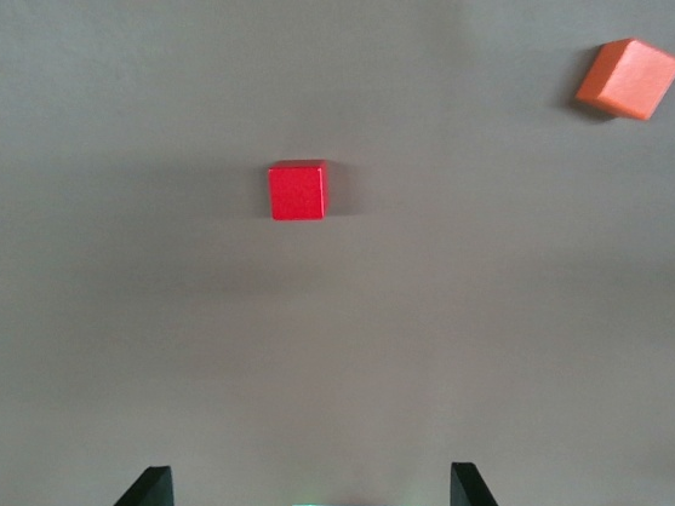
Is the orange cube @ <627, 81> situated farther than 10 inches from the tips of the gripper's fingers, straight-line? yes
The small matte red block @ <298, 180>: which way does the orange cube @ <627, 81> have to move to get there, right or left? left
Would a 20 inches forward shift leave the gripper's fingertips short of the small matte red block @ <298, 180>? no
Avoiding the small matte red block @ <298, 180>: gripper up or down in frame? down
